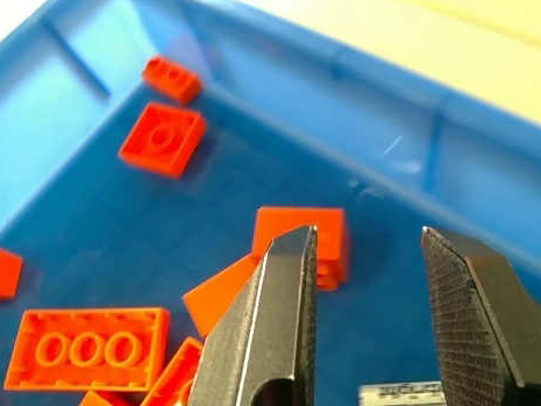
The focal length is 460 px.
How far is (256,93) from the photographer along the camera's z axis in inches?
7.99

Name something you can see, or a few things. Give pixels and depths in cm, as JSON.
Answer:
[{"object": "battery", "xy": [403, 404], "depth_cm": 14.1}]

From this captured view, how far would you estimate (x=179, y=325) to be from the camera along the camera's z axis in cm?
18.1

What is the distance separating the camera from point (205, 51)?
8.12 inches

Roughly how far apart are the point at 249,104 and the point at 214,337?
0.526ft

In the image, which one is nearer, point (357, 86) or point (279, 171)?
point (357, 86)

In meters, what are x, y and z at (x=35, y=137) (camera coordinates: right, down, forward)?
(-0.115, -0.032, 0.233)

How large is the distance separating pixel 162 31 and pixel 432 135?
0.142 m

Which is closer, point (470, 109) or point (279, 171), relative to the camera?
point (470, 109)

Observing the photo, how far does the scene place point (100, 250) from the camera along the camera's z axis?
0.207m

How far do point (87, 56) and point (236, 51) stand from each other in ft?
0.302

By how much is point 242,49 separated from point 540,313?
0.151 metres

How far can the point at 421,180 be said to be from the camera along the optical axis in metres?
0.166

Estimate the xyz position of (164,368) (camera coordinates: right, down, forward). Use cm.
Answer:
(-3.9, 6.2, 17.4)

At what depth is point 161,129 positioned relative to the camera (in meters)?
0.220

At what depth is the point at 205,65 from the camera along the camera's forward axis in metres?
0.217

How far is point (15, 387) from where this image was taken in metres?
0.177

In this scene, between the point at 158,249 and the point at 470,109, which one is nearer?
the point at 470,109
